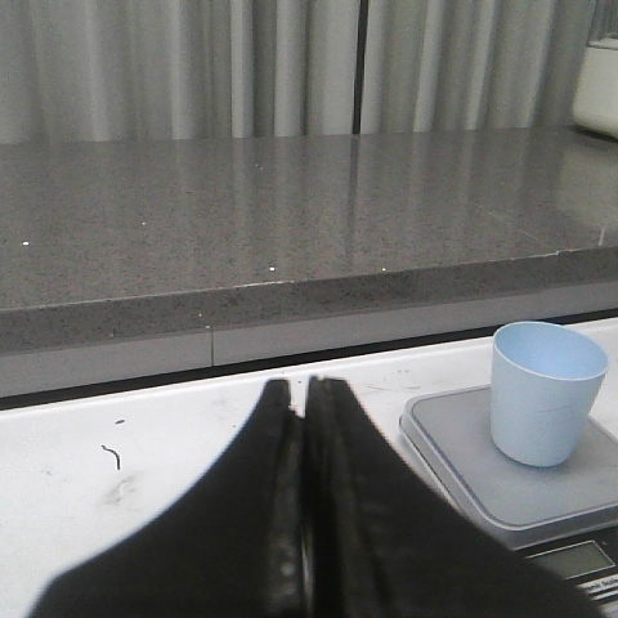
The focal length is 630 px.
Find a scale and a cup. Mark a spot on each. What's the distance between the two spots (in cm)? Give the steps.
Scale: pixel (590, 518), depth ≈ 42.1 cm
Cup: pixel (542, 415), depth ≈ 42.3 cm
Difference in the image plane ≈ 7.4 cm
Depth difference = 42.3 - 42.1 = 0.2 cm
Total distance = √(difference in the image plane² + depth difference²) = √(7.4² + 0.2²) = 7.4 cm
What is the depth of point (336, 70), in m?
1.177
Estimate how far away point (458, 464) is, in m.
0.453
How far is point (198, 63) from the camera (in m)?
1.111
